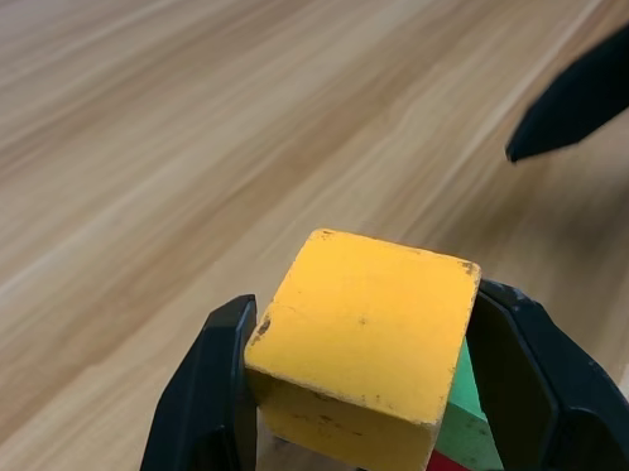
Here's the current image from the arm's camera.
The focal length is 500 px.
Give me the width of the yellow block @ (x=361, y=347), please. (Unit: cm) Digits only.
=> 3.9
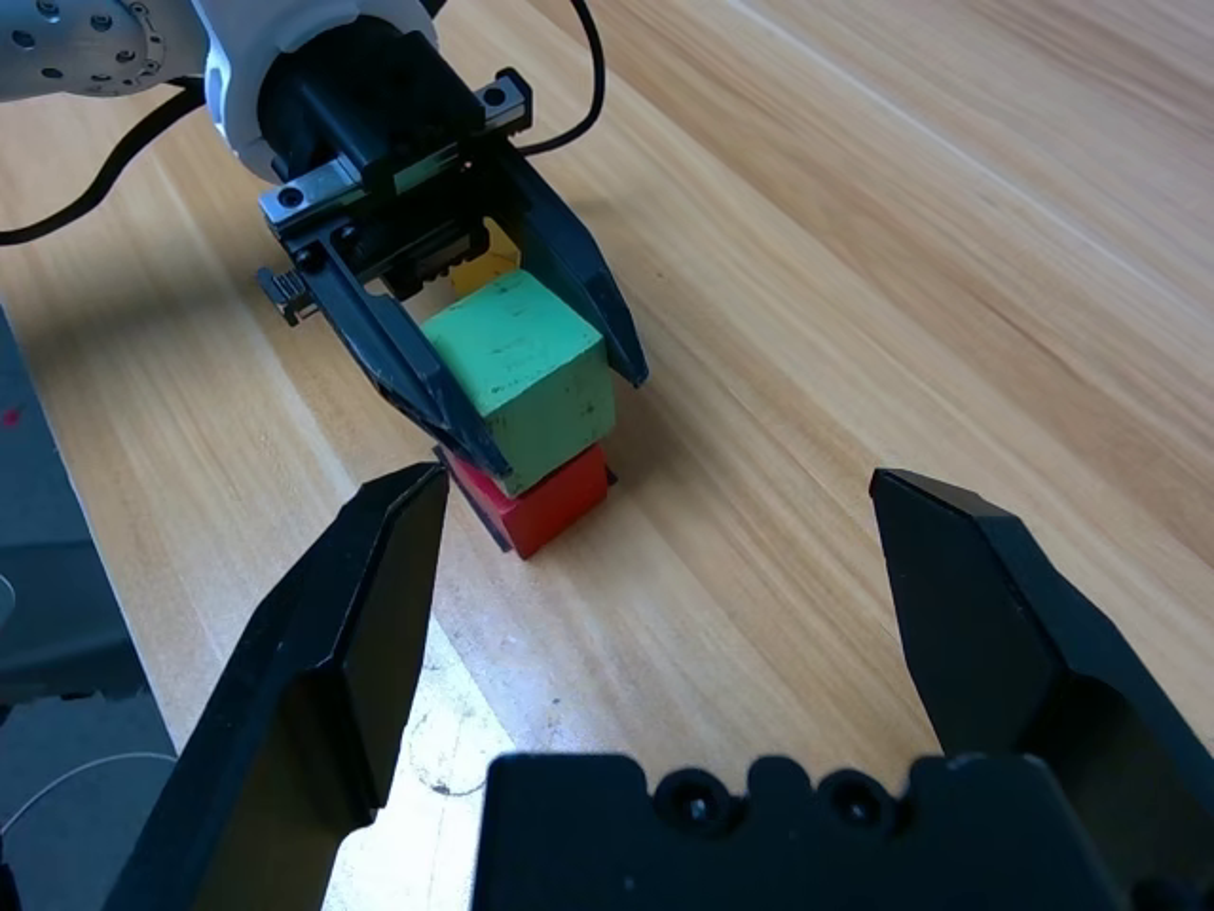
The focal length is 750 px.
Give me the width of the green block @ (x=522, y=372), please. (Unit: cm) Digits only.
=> 3.9
